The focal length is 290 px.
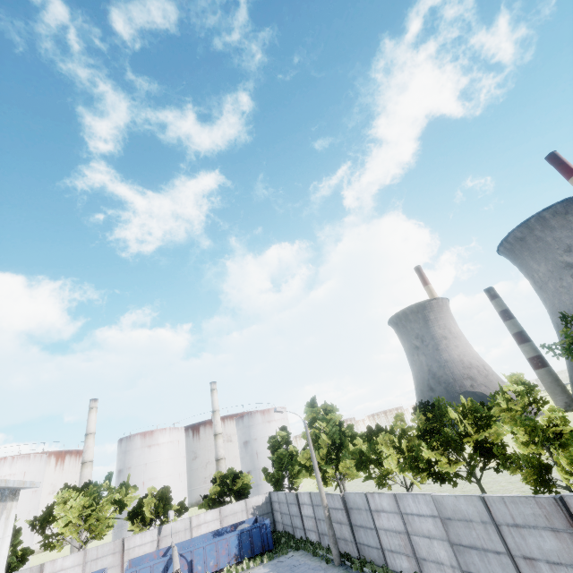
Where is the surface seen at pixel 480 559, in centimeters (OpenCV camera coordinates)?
(803, 1129, 1187)

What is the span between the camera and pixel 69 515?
28.6 m

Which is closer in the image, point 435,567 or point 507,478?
point 435,567

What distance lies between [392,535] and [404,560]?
106cm

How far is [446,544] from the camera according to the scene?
43.7ft

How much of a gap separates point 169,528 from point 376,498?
78.1 feet

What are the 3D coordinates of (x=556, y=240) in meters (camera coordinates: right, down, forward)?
(65.19, -11.13, 69.19)

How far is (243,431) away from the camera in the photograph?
66.8 meters

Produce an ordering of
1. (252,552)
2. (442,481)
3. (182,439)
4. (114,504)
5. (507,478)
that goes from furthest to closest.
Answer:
1. (182,439)
2. (114,504)
3. (507,478)
4. (252,552)
5. (442,481)

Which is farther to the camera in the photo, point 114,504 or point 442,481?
point 114,504

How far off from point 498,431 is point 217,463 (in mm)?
56758

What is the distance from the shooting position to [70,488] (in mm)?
30328

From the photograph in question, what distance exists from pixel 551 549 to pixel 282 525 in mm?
28195

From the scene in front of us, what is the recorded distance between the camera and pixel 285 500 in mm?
29531

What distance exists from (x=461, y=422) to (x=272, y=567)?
1798cm

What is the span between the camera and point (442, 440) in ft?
62.5

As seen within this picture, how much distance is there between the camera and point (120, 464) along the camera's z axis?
182 ft

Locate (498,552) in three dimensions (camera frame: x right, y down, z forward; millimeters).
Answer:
(8303, 10444, 11234)

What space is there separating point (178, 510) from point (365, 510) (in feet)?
77.8

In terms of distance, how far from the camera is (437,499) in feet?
44.5

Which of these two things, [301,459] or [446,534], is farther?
[301,459]

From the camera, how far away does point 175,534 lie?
28.9 m

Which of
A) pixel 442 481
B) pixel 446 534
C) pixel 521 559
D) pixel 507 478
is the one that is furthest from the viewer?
pixel 507 478
